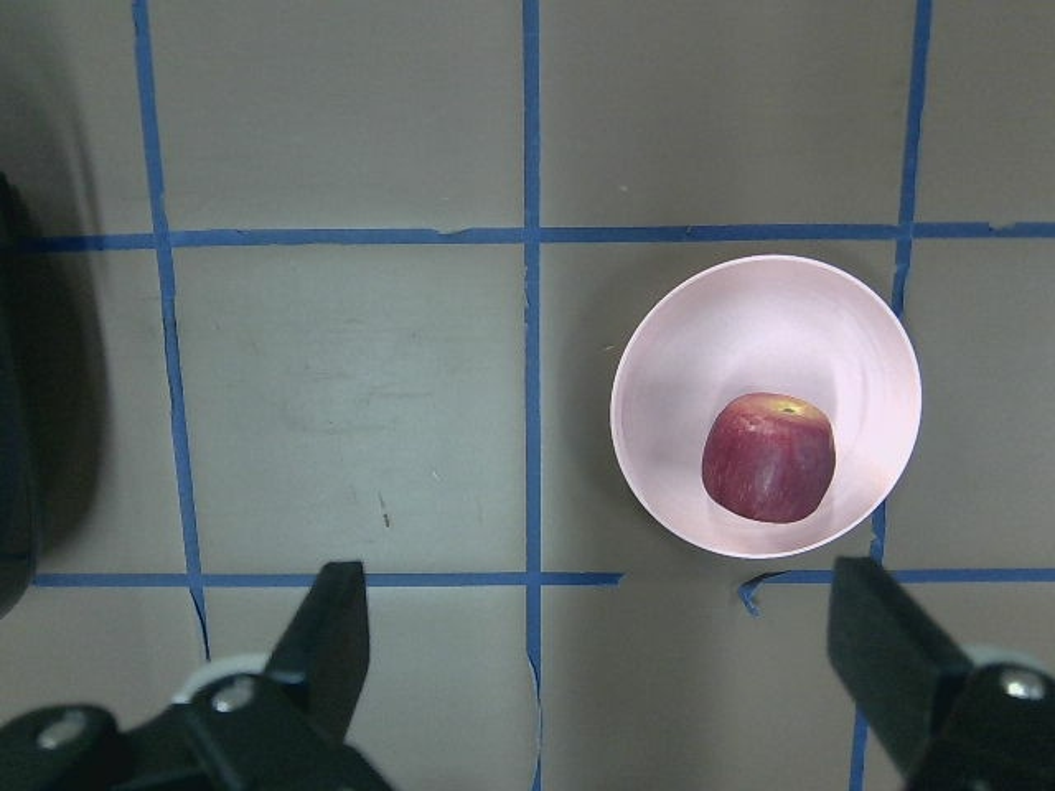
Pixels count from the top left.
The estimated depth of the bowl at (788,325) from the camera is 50.0 cm.
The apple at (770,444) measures 7.3 cm across.
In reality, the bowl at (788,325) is 19.7 cm wide.
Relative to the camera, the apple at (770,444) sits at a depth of 44.1 cm.
